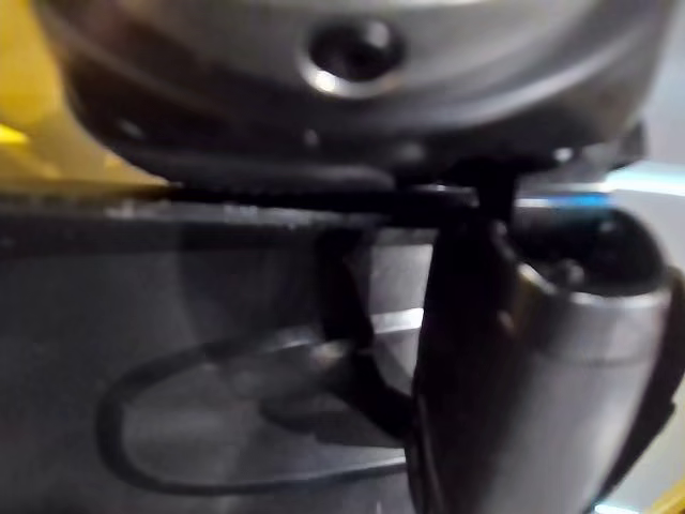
Seen from the camera, point (x=51, y=418) lies at a depth of 10.0 cm.
Along the camera's viewing axis, point (x=58, y=266) is 8.6 cm out.
The z-distance from the camera to point (x=453, y=347) is 6.1 cm.
The distance from the camera to point (x=54, y=303) is 8.9 cm.
The distance from point (x=341, y=375) to point (x=54, y=303) is 8.9 cm.
The camera is separated from point (x=341, y=375) by 11.6 cm.
